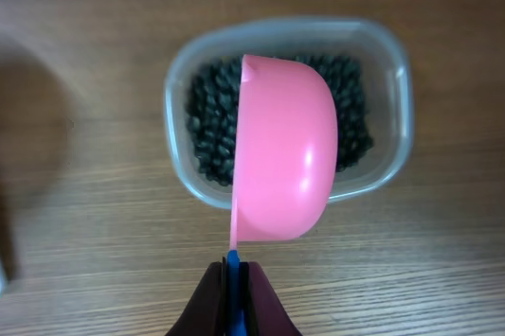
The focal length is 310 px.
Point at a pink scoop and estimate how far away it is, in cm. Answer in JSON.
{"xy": [286, 152], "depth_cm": 9.0}
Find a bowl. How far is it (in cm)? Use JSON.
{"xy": [355, 37], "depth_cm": 20.4}
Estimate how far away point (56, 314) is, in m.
0.28
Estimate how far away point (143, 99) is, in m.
0.26
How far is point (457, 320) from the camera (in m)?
0.30
